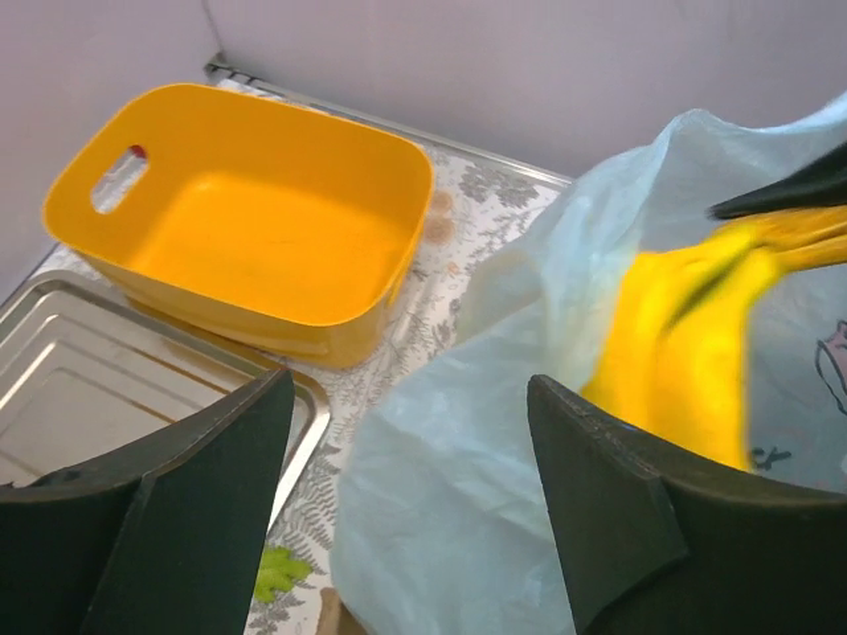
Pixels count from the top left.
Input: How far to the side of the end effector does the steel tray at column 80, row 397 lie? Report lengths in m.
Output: Left: 0.307 metres
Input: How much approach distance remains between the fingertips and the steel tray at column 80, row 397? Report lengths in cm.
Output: 16.6 centimetres
